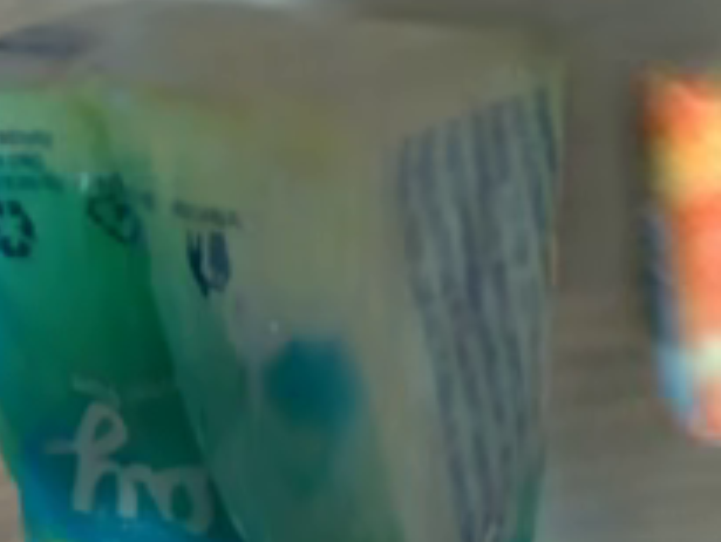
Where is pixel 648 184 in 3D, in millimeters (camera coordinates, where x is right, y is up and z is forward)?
(63, 19, 248)

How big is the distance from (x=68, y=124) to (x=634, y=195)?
18.7 cm

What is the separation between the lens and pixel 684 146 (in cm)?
22.1

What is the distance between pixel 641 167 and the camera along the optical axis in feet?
0.812

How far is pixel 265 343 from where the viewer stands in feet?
0.249

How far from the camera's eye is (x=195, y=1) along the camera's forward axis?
0.799 feet

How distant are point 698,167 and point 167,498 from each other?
157mm

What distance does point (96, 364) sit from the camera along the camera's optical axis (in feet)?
0.292

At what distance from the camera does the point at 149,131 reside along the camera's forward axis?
7.6 cm

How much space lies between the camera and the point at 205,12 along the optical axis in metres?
0.241

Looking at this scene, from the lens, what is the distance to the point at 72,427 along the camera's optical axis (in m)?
0.093

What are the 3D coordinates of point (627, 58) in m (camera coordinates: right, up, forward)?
(0.057, 0.046, 0.242)

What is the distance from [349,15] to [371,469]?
0.178m

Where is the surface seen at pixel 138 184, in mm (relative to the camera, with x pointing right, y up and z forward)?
(-15, 6, 79)

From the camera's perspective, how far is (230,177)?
0.243 ft
